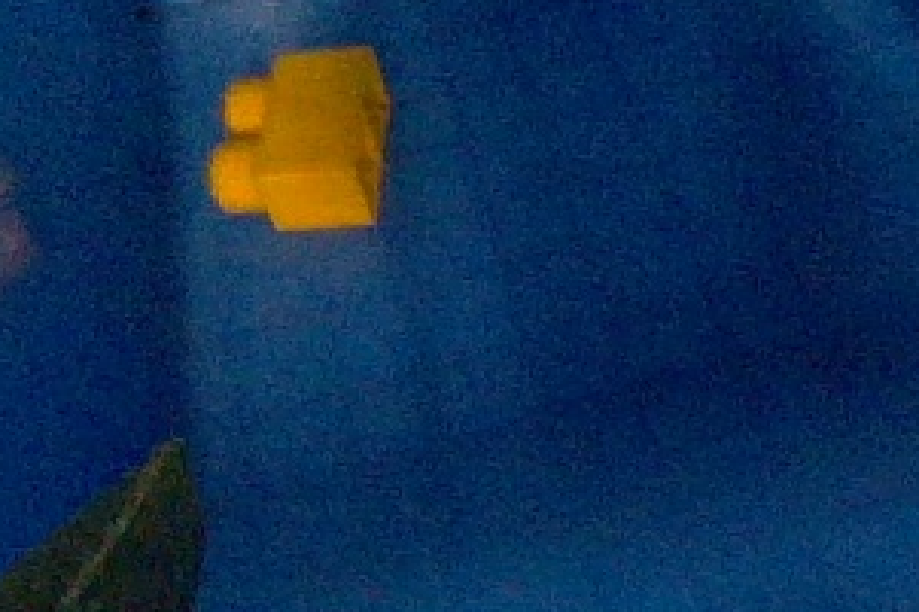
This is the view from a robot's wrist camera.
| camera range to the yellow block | 44.1 centimetres |
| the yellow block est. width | 5.9 centimetres |
